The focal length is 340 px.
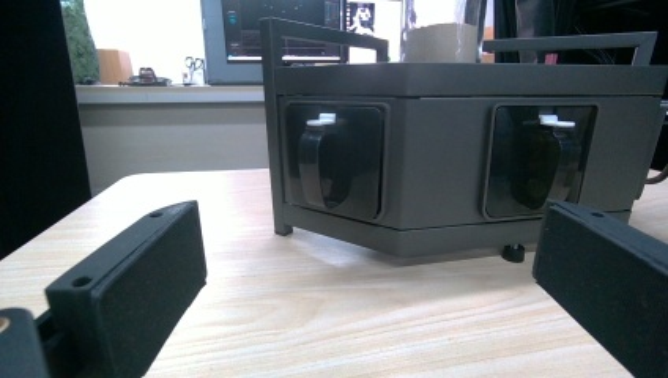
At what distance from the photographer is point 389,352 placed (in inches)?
6.93

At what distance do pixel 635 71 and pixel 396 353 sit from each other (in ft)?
0.878

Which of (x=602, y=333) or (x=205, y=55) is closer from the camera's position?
(x=602, y=333)

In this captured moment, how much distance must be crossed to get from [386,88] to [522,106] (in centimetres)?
9.8

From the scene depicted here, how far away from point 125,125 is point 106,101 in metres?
0.111

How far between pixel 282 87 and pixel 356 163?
85mm

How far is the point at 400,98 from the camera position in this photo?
8.65 inches

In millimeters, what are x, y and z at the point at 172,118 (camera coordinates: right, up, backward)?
(-697, 306, -1471)

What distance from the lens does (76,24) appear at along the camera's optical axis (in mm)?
2450

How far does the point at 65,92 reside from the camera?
1.083m

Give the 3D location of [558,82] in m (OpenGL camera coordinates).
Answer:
(0.158, 0.076, -0.239)

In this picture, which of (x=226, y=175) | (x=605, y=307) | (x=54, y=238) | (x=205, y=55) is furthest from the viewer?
(x=205, y=55)

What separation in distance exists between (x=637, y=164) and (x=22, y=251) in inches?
20.23

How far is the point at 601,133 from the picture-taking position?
0.259 meters

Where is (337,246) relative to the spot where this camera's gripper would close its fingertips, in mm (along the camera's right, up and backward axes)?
(-6, -42, -185)

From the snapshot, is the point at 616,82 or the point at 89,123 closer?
the point at 616,82

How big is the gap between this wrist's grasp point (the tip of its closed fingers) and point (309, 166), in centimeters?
12.4

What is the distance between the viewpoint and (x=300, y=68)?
10.03 inches

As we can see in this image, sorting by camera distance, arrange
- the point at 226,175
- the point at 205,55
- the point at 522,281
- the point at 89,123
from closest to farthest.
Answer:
the point at 522,281
the point at 226,175
the point at 89,123
the point at 205,55

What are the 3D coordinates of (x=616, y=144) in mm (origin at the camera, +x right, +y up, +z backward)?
(221, 36, -266)

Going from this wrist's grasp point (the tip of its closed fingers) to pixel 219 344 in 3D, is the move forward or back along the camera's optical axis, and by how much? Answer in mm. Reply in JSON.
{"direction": "forward", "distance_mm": 67}

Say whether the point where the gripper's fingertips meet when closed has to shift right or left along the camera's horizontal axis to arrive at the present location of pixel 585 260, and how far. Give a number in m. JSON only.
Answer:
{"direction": "right", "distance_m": 0.049}

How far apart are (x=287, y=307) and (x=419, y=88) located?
0.528 feet

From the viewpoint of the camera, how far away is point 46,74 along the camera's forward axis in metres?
1.040

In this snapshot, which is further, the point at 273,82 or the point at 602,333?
the point at 273,82

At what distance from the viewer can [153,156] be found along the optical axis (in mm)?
1498

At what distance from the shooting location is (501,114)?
234 mm
